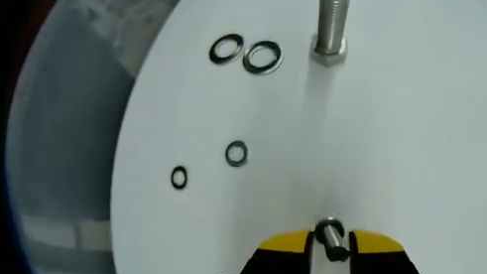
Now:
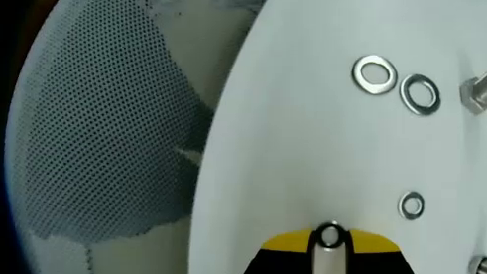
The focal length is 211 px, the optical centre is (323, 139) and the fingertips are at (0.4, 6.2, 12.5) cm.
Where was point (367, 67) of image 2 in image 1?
[221, 43]
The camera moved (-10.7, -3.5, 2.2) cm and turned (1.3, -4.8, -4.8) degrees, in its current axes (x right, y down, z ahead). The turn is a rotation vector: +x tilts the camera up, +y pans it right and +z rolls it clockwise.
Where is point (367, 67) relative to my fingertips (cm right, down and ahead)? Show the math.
In image 1: (221, 43)
Lens distortion: too large to triangulate
Depth ≈ 15.5 cm
Right of the camera ≈ 3.4 cm
Down from the camera ≈ -5.6 cm
Offset = (right, down, depth) - fingertips = (3.4, -5.6, 15.5) - (0.4, 6.2, 12.5) = (3.0, -11.8, 3.0) cm
Between the fingers? no
